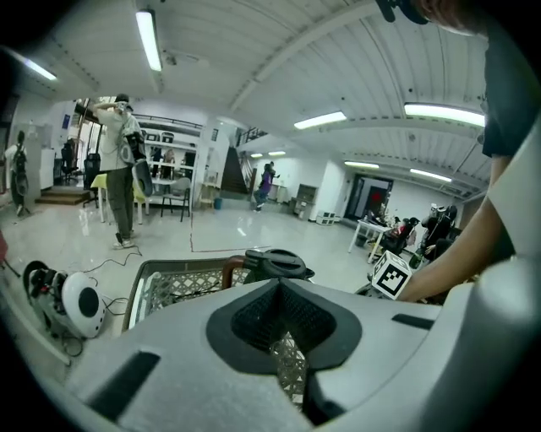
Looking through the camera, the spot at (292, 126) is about 332.2 cm away.
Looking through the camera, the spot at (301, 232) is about 321.8 cm away.
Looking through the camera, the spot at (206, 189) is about 291.5 cm away.
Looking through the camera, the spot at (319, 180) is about 430.5 cm away.
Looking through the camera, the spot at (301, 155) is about 478.2 cm away.
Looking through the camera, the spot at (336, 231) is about 418.5 cm away.
